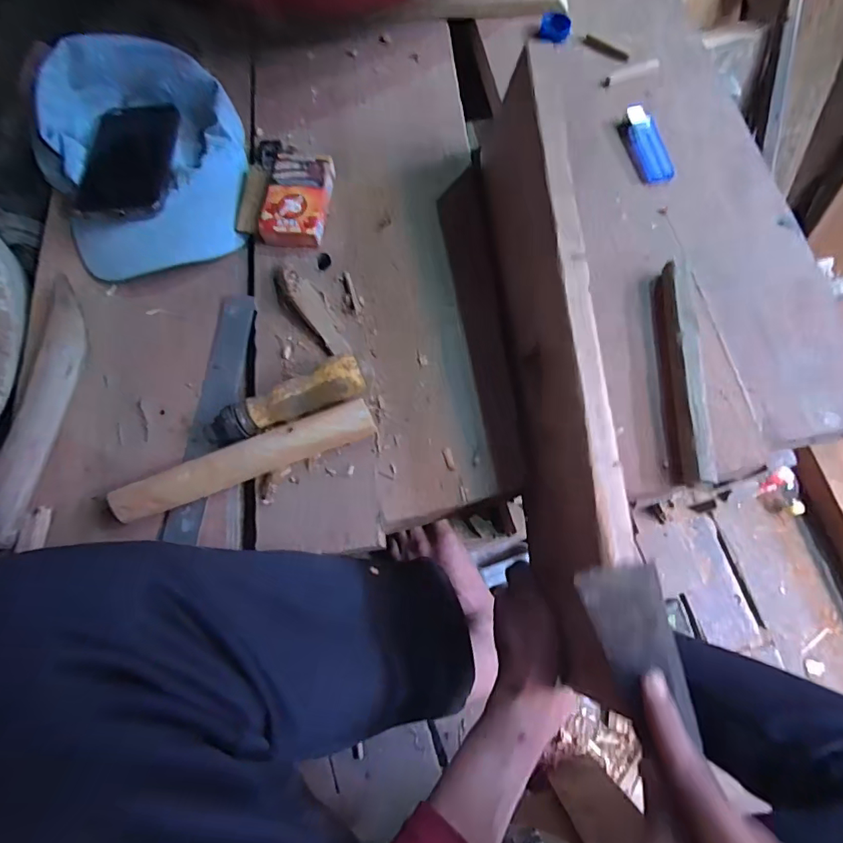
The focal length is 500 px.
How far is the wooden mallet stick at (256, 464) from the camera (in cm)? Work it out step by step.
Endpoints: (112, 512), (370, 414)
Actual size ≈ 21.4 cm
Apparent size = √((370 - 112)² + (512 - 414)²) = 276 px
Depth = focal length · actual size / apparent size = 500 · 21.4 / 276 = 38.8 cm
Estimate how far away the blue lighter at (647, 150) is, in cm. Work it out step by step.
Endpoints: (628, 106), (662, 184)
Actual size ≈ 8.1 cm
Apparent size = √((662 - 628)² + (184 - 106)²) = 85 px
Depth = focal length · actual size / apparent size = 500 · 8.1 / 85 = 47.6 cm
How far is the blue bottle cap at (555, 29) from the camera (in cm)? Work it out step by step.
Endpoints: (538, 27), (571, 27)
Actual size ≈ 3.5 cm
Apparent size = 571 - 538 = 33 px
Depth = focal length · actual size / apparent size = 500 · 3.5 / 33 = 53.0 cm
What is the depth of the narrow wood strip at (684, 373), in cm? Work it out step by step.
Endpoints: (666, 263), (694, 485)
Actual size ≈ 17.7 cm
Apparent size = √((694 - 666)² + (485 - 263)²) = 224 px
Depth = focal length · actual size / apparent size = 500 · 17.7 / 224 = 39.5 cm
